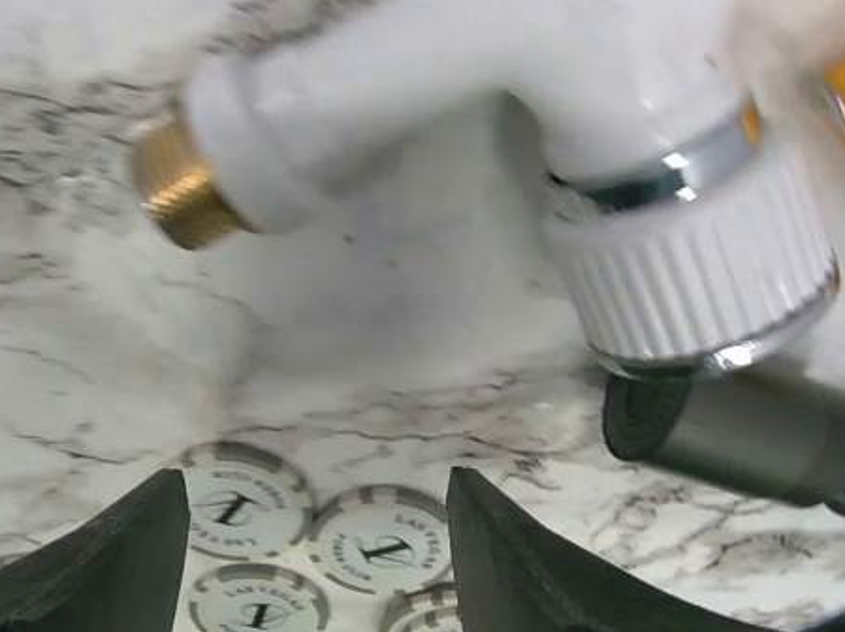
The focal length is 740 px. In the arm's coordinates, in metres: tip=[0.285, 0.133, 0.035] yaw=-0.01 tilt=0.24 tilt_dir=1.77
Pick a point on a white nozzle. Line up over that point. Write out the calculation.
White nozzle: pixel (362, 83)
Where the gripper would land: (325, 415)
Error right in the picture: about 0.009 m
Error up in the picture: about 0.078 m
Picture right, in the arm's axes = (cos(yaw), sin(yaw)) = (cos(-0.01), sin(-0.01)) = (1.000, -0.010)
Picture up, in the arm's axes = (-sin(yaw), cos(yaw)) = (0.010, 1.000)
Move = error right * picture right + error up * picture up = 0.009 * (1.000, -0.010) + 0.078 * (0.010, 1.000) = (0.010, 0.078) m
New position = tip + move = (0.285, 0.133) + (0.010, 0.078) = (0.295, 0.211) m
Length of the move = sqrt(0.010^2 + 0.078^2) = 0.079 m
Lined up before moving (within 0.02 m)? 0.079 >= 0.02, so no
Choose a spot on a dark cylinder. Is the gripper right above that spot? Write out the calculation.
Dark cylinder: pixel (766, 441)
Where the gripper would land: (325, 415)
Error right in the picture: about 0.082 m
Error up in the picture: about 0.018 m (measured parallel to the ground, though from here the point appears below the landing spot)
Picture right, in the arm's axes = (cos(yaw), sin(yaw)) = (cos(-0.01), sin(-0.01)) = (1.000, -0.010)
Picture up, in the arm's axes = (-sin(yaw), cos(yaw)) = (0.010, 1.000)
Move = error right * picture right + error up * picture up = 0.082 * (1.000, -0.010) + 0.018 * (0.010, 1.000) = (0.082, 0.017) m
New position = tip + move = (0.285, 0.133) + (0.082, 0.017) = (0.367, 0.150) m
Length of the move = sqrt(0.082^2 + 0.017^2) = 0.084 m
Lined up (within 0.02 m)? 0.084 >= 0.02, so no
